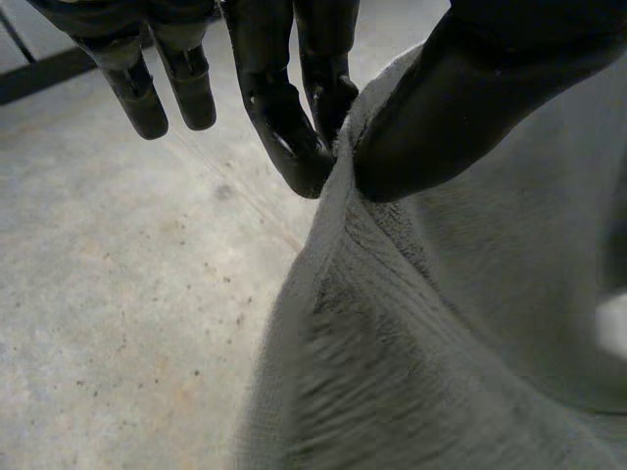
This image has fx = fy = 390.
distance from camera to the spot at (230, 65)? 1.149m.
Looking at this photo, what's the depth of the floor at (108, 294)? 0.694m.
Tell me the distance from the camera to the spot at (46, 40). 1.132m.
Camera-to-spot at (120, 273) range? 0.719m.
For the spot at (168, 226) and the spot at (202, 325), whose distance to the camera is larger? The spot at (168, 226).
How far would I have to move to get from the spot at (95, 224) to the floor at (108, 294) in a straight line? 0.188m.
